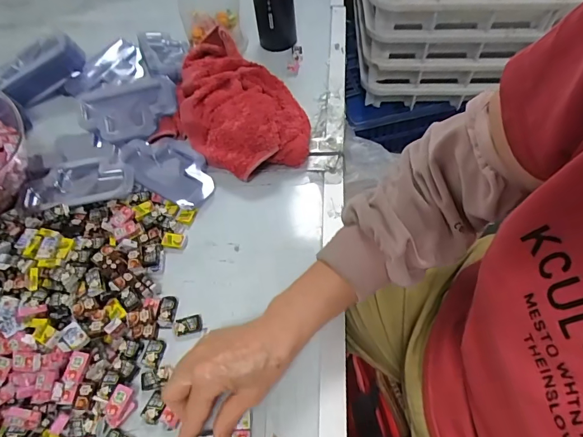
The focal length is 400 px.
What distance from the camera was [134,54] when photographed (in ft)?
2.131

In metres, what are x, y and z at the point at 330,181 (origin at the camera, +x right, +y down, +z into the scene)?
(0.049, -0.047, 0.505)

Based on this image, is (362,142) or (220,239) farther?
(362,142)

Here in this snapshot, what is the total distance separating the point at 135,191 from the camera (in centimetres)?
51.2

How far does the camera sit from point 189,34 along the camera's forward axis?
2.172 ft

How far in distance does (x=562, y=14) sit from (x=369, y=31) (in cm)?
32.5

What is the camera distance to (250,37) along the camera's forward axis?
0.669 meters

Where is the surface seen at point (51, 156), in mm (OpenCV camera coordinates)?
(-346, -89, 575)

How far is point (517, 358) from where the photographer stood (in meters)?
0.243

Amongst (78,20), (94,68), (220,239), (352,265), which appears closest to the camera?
(352,265)

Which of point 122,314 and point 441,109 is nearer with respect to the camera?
point 122,314

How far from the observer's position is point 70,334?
0.396 metres

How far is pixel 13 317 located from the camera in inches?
16.16

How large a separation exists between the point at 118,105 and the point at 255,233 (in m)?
0.287

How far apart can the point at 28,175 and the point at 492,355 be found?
1.890 ft

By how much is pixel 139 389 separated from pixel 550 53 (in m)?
0.423

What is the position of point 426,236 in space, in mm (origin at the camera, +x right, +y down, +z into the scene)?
(119, 16, 350)

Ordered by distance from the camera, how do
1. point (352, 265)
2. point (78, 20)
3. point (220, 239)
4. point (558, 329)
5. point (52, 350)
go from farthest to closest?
1. point (78, 20)
2. point (220, 239)
3. point (52, 350)
4. point (352, 265)
5. point (558, 329)

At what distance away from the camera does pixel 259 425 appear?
1.172 ft

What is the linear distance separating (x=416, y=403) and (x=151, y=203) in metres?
0.370

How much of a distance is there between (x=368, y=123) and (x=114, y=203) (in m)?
0.577

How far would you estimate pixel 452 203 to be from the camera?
338 mm

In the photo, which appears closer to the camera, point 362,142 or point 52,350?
point 52,350
